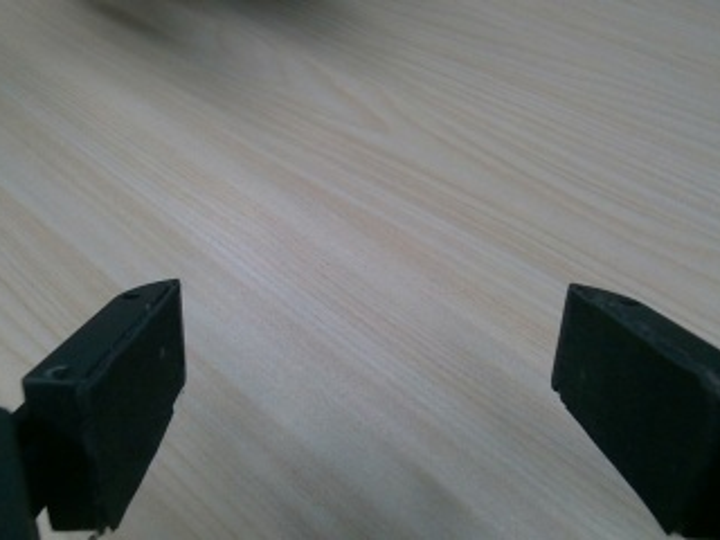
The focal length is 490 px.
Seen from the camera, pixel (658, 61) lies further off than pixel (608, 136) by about 56 millimetres.
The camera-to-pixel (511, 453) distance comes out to 138 millimetres.
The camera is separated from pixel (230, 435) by 128 millimetres.
